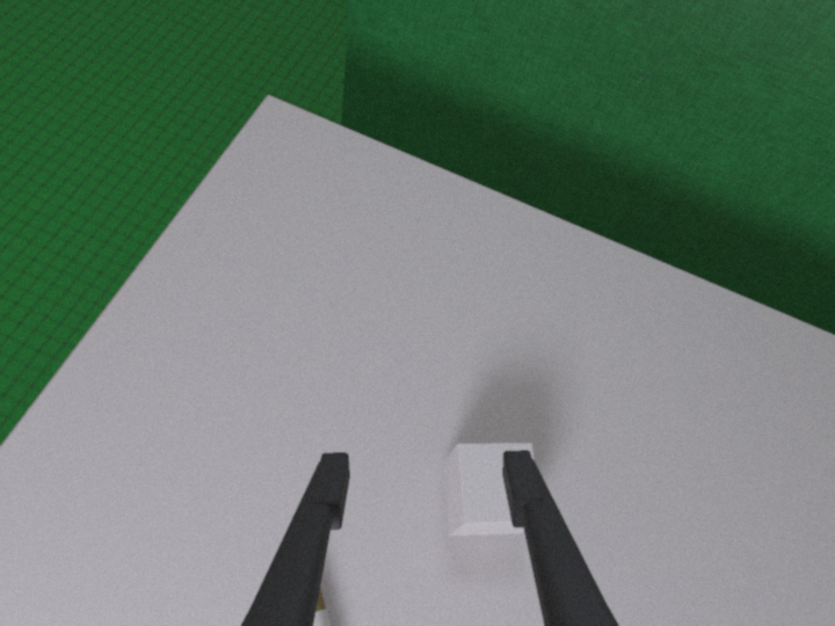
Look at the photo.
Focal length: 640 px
To have my jaws aim straight at the block, which way in my camera view: up or down? Reply in plain English. Move the hand down.
Is the surface at (604, 260) or the surface at (290, 363) nearer my end effector? Reply in plain English. Looks like the surface at (290, 363).
How far should the hand move laterally to line up with the block? Reply in plain English. From here, 1.2 in to the right.
Sideways adjustment for the surface at (804, 450)? Reply in plain English. Just about 10.4 in to the right.
How far in the gripper's pointing direction does the block lie beyond the fingertips? Reply in plain English. Approx. 6.4 in.
